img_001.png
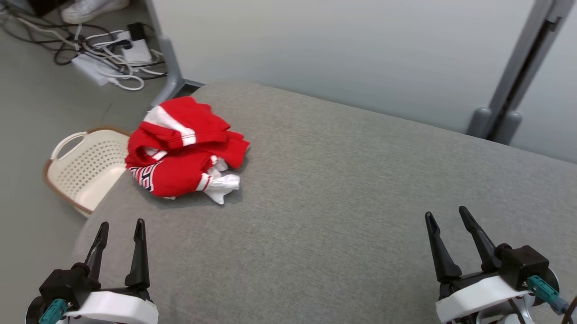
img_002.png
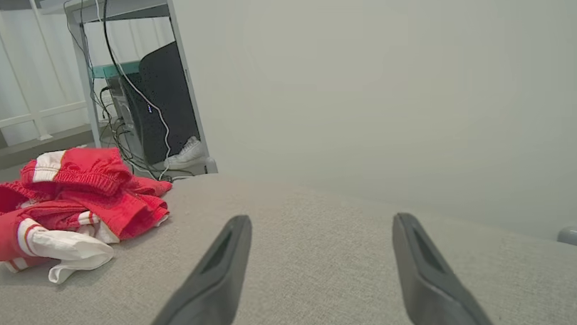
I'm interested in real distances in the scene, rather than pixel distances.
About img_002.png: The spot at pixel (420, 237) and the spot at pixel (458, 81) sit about 58.7 cm from each other.
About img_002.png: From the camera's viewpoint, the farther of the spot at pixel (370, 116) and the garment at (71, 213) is the spot at pixel (370, 116).
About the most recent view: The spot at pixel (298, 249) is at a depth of 35.4 cm.
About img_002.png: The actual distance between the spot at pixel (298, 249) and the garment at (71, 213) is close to 25.3 cm.
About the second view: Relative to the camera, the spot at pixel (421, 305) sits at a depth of 7.7 cm.
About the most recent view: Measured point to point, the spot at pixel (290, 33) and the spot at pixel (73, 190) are 54.5 cm apart.
